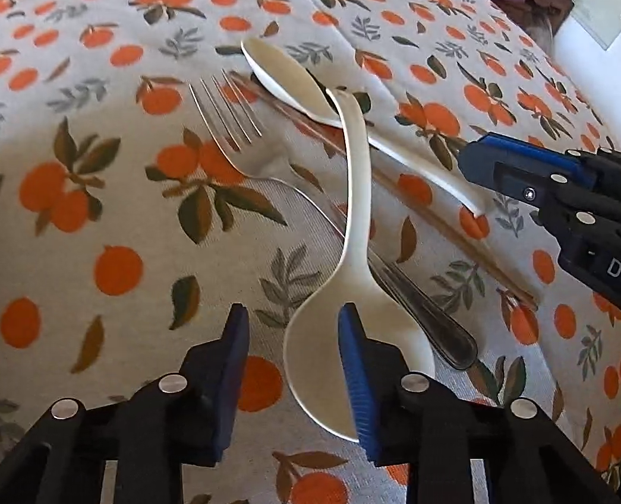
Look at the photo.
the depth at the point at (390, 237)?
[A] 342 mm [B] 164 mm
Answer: B
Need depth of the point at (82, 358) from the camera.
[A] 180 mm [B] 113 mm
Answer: B
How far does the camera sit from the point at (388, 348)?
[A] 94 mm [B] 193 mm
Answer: A
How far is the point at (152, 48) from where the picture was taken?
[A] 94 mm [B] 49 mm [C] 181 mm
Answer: C
